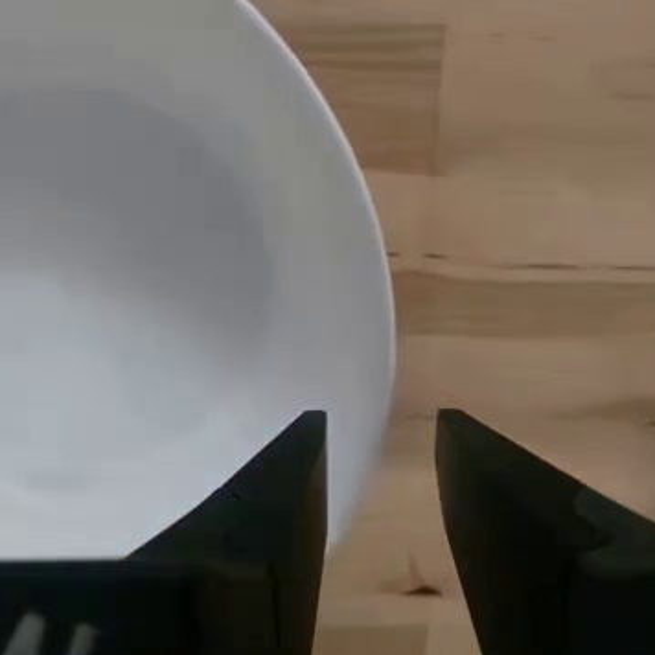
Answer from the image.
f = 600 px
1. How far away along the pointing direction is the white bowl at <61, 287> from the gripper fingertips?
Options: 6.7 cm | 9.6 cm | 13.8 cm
6.7 cm
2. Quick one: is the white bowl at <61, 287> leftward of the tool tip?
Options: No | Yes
Yes
